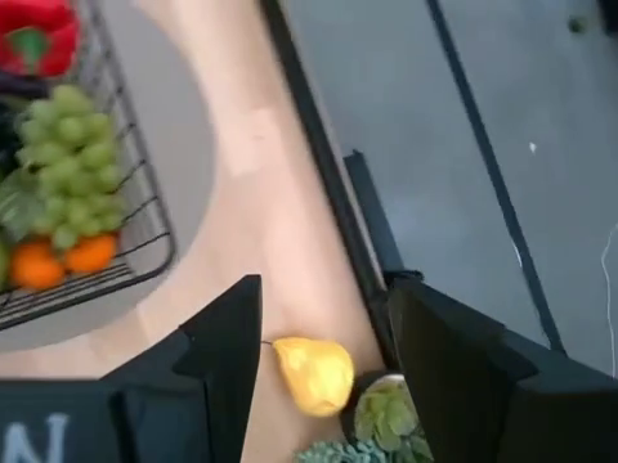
the spot at <301, 118> to the spot at <487, 327> straight line (centimetres):
45
the spot at <564, 140> camera distance (centimetres):
191
distance between the spot at <457, 192> and the spot at <564, 140> (centimetres):
70
the spot at <453, 199> camera distance (centimetres):
159
depth at the spot at <487, 327> (centimetres):
8
viewer distance to the spot at <301, 118> (centimetres):
50
the spot at <453, 199>–the spot at <424, 71> distance (centimetres):
50
the spot at <488, 71> depth value (centimetres):
174
